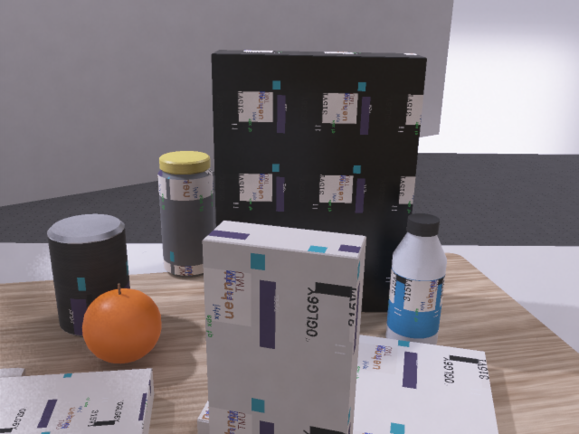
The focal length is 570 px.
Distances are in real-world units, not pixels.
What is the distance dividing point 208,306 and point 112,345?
199 millimetres

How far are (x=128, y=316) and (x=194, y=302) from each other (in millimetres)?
147

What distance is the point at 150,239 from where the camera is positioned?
305.7 cm

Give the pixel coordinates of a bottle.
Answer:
(417, 282)

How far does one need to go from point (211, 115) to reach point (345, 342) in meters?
4.019

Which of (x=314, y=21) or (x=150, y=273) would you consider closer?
(x=150, y=273)

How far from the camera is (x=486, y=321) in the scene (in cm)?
62.0

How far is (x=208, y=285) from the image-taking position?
1.118 ft

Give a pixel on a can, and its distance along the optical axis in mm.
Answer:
(86, 264), 545 mm

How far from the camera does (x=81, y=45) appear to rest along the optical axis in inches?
138.97

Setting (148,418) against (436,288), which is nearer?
(148,418)

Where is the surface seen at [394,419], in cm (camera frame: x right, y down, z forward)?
(8.3, 15.8, 44.4)

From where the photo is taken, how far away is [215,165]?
57.7 centimetres

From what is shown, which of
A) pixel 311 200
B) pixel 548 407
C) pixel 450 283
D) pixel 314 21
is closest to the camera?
pixel 548 407

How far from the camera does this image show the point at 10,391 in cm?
44.9

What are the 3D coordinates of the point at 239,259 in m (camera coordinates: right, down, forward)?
(-0.029, 0.024, 0.329)

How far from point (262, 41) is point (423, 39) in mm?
1833

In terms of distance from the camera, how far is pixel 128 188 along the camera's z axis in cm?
391.4

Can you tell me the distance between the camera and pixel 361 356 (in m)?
0.524
